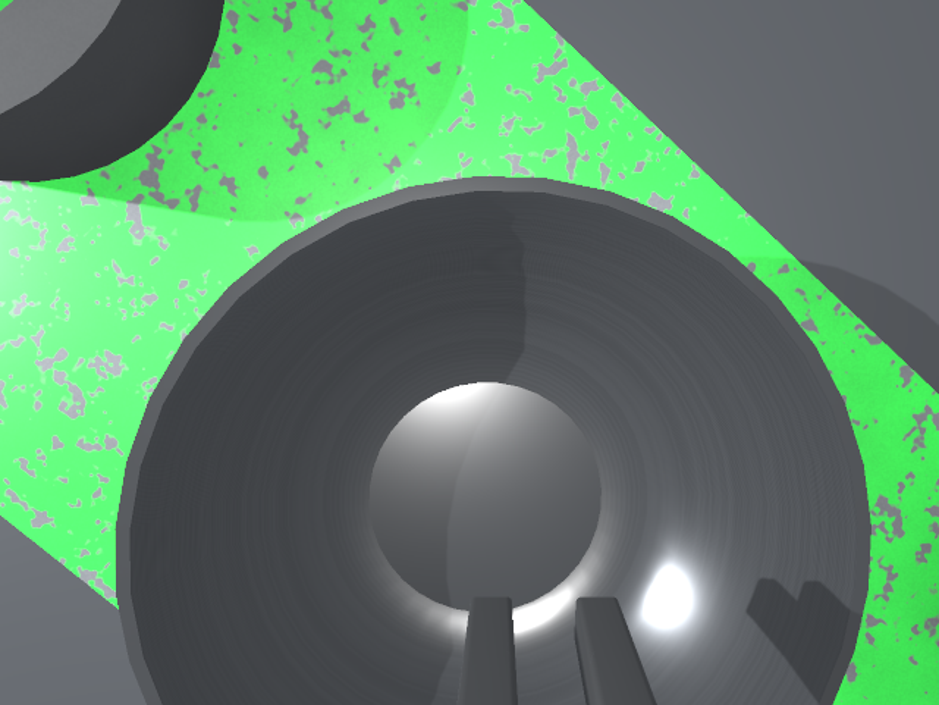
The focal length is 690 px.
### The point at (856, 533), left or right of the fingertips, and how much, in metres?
Roughly 0.071 metres to the right for the point at (856, 533).

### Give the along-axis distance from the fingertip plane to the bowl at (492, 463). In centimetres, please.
Still 7.4 centimetres.

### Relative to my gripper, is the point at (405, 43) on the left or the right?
Easy: left.

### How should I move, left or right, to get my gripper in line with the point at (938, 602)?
I'd say right.

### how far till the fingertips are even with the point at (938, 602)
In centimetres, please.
7.5 centimetres in the pointing direction.

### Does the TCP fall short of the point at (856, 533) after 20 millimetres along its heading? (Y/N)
Y

